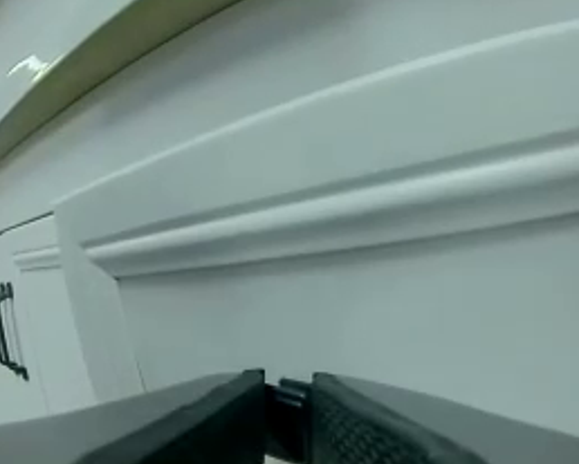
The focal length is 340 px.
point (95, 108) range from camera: 24.1 centimetres
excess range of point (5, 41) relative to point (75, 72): 126.3 centimetres
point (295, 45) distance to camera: 16.1 centimetres
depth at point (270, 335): 12.9 centimetres
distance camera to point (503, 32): 11.7 centimetres
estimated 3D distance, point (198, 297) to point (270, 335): 3.5 centimetres
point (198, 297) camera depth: 13.9 centimetres
